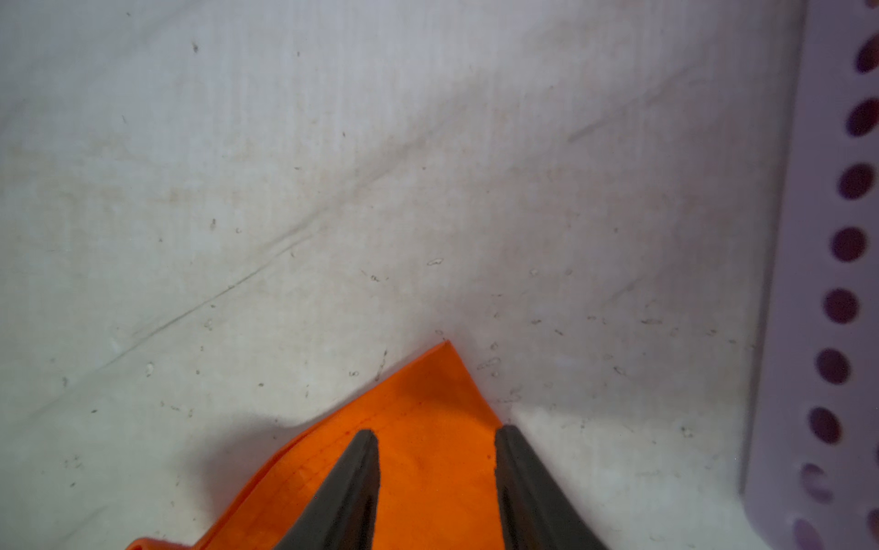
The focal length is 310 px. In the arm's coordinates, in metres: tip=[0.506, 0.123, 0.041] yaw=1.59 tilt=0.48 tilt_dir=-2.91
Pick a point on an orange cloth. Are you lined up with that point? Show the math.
Orange cloth: pixel (428, 415)
Spot straight below the gripper: (441, 418)
Error right in the picture ≈ -0.005 m
Error up in the picture ≈ 0.001 m
Picture right, in the arm's axes = (cos(yaw), sin(yaw)) = (cos(1.59), sin(1.59)) = (-0.019, 1.000)
Picture up, in the arm's axes = (-sin(yaw), cos(yaw)) = (-1.000, -0.019)
Move = error right × picture right + error up × picture up = -0.005 × (-0.019, 1.000) + 0.001 × (-1.000, -0.019) = (-0.001, -0.005) m
New position = tip + move = (0.506, 0.123) + (-0.001, -0.005) = (0.505, 0.118) m
Length of the move = √((-0.001)² + (-0.005)²) = 0.005 m
Lined up (within 0.02 m)? 0.005 < 0.02, so yes
